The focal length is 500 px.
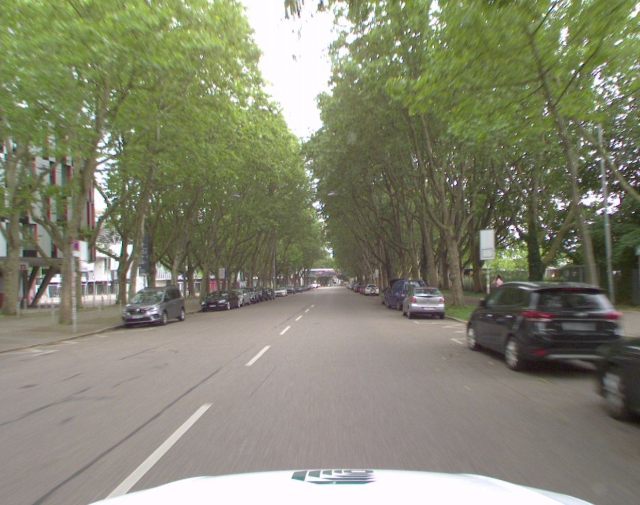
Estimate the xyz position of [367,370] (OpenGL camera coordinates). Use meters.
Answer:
(0.83, -2.06, -8.66)

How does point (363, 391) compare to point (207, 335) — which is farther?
point (207, 335)

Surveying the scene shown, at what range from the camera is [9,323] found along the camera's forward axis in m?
24.4

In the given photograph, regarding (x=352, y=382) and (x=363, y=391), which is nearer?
(x=363, y=391)

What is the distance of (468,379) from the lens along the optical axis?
25.5 ft

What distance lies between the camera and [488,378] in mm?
7913

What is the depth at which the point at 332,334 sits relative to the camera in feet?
50.8

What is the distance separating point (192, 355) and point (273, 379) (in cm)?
381

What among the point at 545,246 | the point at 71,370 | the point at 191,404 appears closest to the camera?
the point at 191,404

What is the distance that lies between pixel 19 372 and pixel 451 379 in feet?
27.2

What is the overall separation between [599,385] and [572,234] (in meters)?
34.1

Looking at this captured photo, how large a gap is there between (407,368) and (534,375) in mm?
2126

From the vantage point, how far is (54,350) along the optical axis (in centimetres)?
1394

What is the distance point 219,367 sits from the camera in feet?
30.5

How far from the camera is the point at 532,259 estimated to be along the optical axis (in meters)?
34.4

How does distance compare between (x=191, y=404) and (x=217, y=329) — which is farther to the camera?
(x=217, y=329)

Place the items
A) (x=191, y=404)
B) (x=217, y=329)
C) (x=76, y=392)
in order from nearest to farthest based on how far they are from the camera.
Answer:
(x=191, y=404) → (x=76, y=392) → (x=217, y=329)

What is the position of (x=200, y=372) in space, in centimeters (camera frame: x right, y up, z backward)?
(-211, -209, -874)

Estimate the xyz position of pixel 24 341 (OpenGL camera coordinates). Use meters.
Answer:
(-10.11, -3.03, -17.09)

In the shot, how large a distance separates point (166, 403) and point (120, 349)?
25.1 feet

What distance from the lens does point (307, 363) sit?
31.6ft

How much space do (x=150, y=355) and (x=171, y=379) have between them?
374 cm

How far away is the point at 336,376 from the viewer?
812 cm
